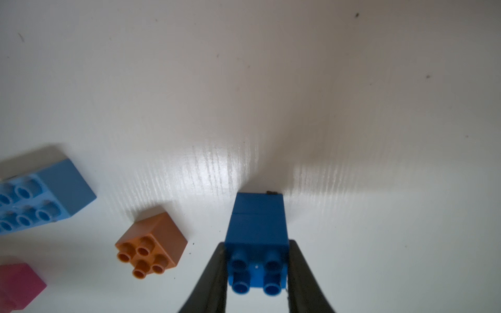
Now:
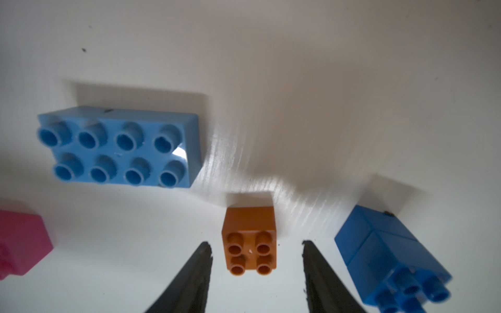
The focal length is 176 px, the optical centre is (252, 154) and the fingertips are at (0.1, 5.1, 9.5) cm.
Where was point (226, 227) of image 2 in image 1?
[121, 240]
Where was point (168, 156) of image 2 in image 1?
[40, 199]
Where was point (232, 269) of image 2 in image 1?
[135, 273]
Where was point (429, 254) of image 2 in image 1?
[276, 226]
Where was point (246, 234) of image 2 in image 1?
[134, 242]
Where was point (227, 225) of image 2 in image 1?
[122, 238]
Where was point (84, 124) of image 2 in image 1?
out of view
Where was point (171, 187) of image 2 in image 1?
[53, 221]
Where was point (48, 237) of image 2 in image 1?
[39, 278]
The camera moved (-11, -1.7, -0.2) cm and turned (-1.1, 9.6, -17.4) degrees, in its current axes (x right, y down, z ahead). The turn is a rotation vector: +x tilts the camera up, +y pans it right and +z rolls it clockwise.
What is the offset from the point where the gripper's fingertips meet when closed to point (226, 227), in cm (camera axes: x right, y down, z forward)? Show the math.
In image 1: (121, 240)
Lens distortion: small
With the camera's turn undone = (121, 240) rotated by (1.1, -9.6, 17.4) degrees = (45, 195)
Shift in x = 45 - 226 = -181 px
Pixels from centre = 45 - 252 = -207 px
Depth = (focal length * move right - pixels from centre * move ahead) / shift = (176 * (-11) - (-207) * (-0.2)) / (-181) = (-1936 - 41.4) / (-181) = -1977.4 / (-181) = 10.9 cm
Right of the camera ~ -1.6 cm
Down from the camera ~ 4.3 cm
Offset = (right, down, depth) - fingertips = (-1.6, 4.3, 10.9) - (0.1, 5.1, 9.5) = (-1.7, -0.8, 1.4) cm
Would closing now pinch that exact spot? no
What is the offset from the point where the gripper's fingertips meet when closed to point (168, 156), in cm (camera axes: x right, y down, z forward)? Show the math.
In image 1: (40, 199)
Lens distortion: small
With the camera's turn undone = (40, 199) rotated by (1.1, -9.6, 17.4) degrees = (-56, 119)
Shift in x = -56 - 168 = -224 px
Pixels from centre = -56 - 252 = -308 px
Depth = (focal length * move right - pixels from centre * move ahead) / shift = (176 * (-11) - (-308) * (-0.2)) / (-224) = (-1936 - 61.6) / (-224) = -1997.6 / (-224) = 8.9 cm
Right of the camera = (x - centre x) * depth / focal length = (168 - 252) * 8.9 / 176 = -4.2 cm
Down from the camera = (y - centre y) * depth / focal length = (156 - 154) * 8.9 / 176 = 0.1 cm
Offset = (right, down, depth) - fingertips = (-4.2, 0.1, 8.9) - (0.1, 5.1, 9.5) = (-4.3, -5.0, -0.6) cm
Would closing now pinch that exact spot? no
